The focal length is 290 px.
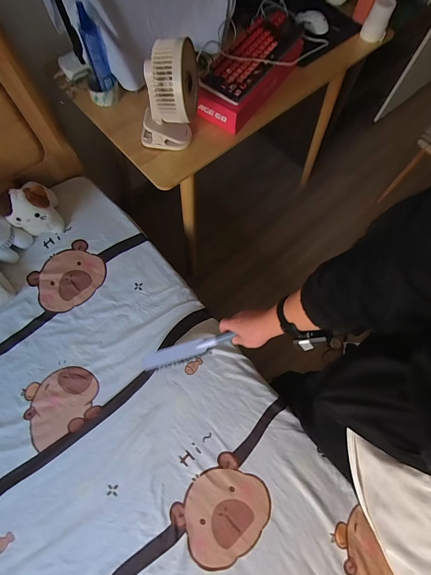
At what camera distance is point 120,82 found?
754 millimetres

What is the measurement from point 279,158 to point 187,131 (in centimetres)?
101.0

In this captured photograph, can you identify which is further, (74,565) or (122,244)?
(122,244)

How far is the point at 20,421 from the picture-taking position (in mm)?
740

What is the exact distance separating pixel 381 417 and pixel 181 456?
55.4 centimetres

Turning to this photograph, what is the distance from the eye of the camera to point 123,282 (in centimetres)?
87.5

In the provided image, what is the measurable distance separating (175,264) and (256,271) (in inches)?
15.74

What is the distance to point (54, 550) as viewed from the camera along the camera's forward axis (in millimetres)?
655

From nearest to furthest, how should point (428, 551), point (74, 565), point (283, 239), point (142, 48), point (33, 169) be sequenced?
point (428, 551)
point (74, 565)
point (142, 48)
point (33, 169)
point (283, 239)

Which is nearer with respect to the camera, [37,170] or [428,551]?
[428,551]

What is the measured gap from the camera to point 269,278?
142.3cm

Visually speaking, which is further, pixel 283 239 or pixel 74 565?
pixel 283 239

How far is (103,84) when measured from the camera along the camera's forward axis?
74.0 centimetres

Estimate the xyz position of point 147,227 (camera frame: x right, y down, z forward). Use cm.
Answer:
(-31.4, -27.8, 131.8)

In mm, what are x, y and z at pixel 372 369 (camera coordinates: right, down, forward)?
(215, 113, 394)

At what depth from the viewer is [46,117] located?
0.81 metres

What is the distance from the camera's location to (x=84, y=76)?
2.571ft

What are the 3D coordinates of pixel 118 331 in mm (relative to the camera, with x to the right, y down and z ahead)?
(-283, 128, 829)

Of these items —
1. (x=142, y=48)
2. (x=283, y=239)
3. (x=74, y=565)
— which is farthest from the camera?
(x=283, y=239)

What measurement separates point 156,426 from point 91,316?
360mm

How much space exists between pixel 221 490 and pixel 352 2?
150.7 cm

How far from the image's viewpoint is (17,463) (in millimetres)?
707

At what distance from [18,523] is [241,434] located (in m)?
0.57
